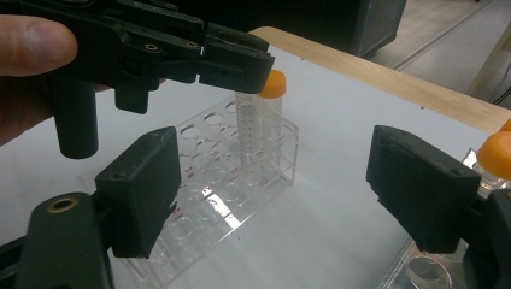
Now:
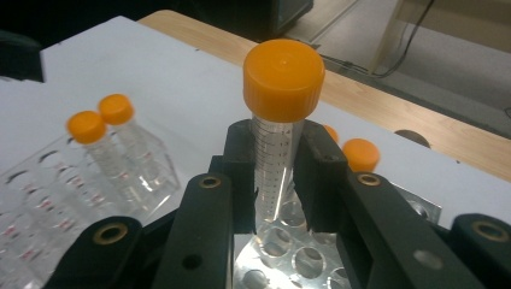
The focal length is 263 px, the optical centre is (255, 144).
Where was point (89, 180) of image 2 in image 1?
[226, 154]
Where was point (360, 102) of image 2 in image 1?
[490, 123]
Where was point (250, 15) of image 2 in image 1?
[331, 42]
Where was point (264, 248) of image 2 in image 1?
hidden
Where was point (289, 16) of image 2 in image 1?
[370, 46]
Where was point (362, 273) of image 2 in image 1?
on the gripper
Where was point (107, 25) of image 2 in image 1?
hidden
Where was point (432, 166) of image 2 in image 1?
out of view
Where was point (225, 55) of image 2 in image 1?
[328, 67]
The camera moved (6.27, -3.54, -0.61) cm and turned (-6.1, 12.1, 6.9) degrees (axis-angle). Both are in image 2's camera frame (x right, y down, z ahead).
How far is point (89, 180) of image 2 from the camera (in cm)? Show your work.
Match in image 1: (226, 154)
Lens distortion: small
With the camera's turn undone = (226, 154) rotated by (6.1, -12.1, -6.9) degrees = (167, 133)
Parallax in x = 167 - 89 = 78 px
Pixels from centre = 167 - 255 = -88 px
Depth = (focal length * move right - pixels from centre * move ahead) / parallax = (263 * 6.27 - (-88) * (-0.61)) / 78 = (1649.01 - 53.68) / 78 = 1595.33 / 78 = 20.5 cm
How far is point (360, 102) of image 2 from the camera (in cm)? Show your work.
Match in image 1: (490, 123)
Lens distortion: small
With the camera's turn undone = (490, 123) rotated by (6.1, -12.1, -6.9) degrees = (403, 78)
Parallax in x = 403 - 360 = 43 px
Pixels from centre = 403 - 255 = 148 px
Depth = (focal length * move right - pixels from centre * move ahead) / parallax = (263 * 6.27 - 148 * (-0.61)) / 43 = (1649.01 - (-90.28)) / 43 = 1739.29 / 43 = 40.4 cm
